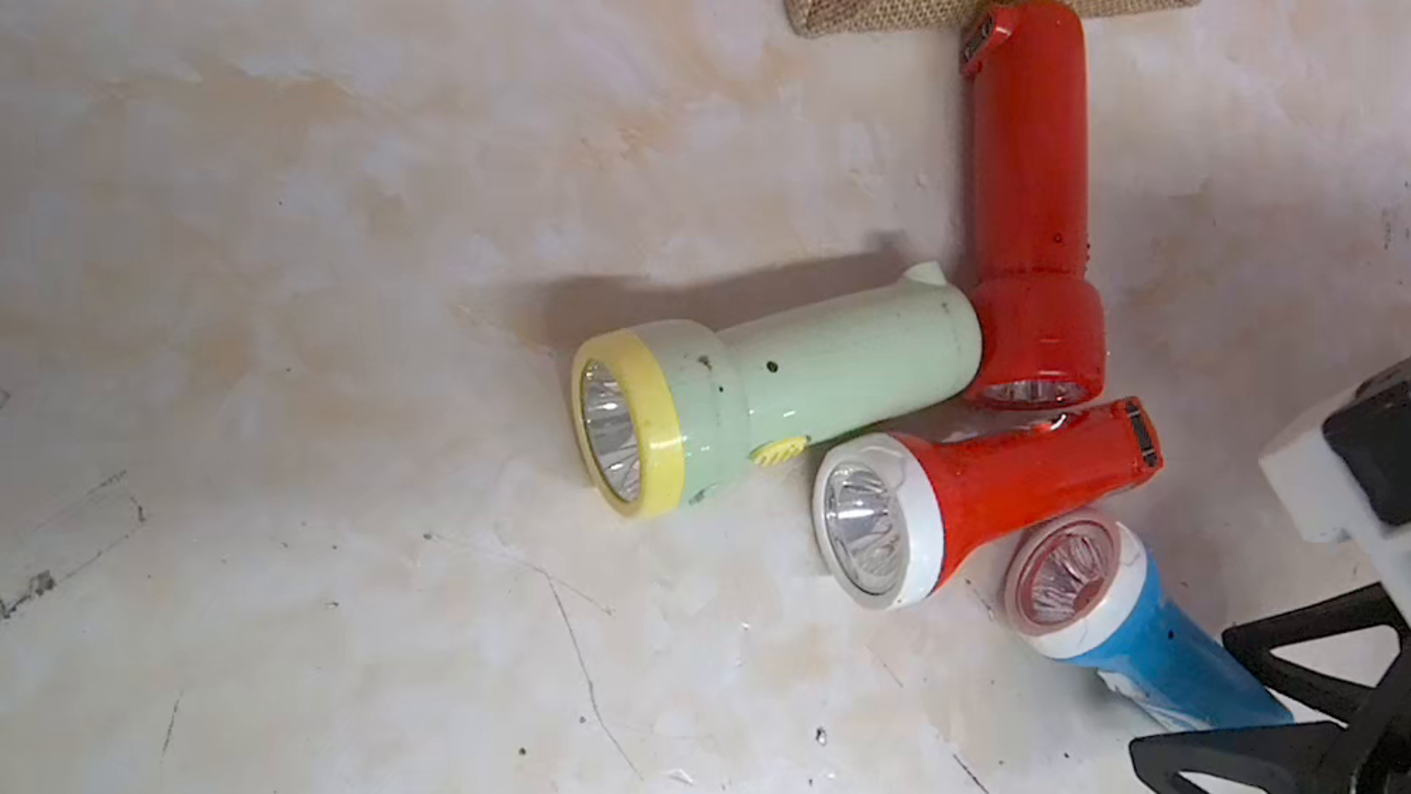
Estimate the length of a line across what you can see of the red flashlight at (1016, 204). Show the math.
Physical size ≈ 3.5 cm
Edges: (973, 205), (1086, 203)
Size in the image = √((1086 - 973)² + (205 - 203)²) = 113 px
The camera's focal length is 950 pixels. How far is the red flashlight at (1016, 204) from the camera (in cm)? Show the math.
Depth = focal length × physical size / size in the image = 950 × 3.5 / 113 = 29.4 cm
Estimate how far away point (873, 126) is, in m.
0.309
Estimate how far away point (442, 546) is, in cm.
24.5
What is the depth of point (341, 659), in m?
0.233
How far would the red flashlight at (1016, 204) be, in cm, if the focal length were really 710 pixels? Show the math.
Depth = focal length × physical size / size in the image = 710 × 3.5 / 113 = 22.0 cm
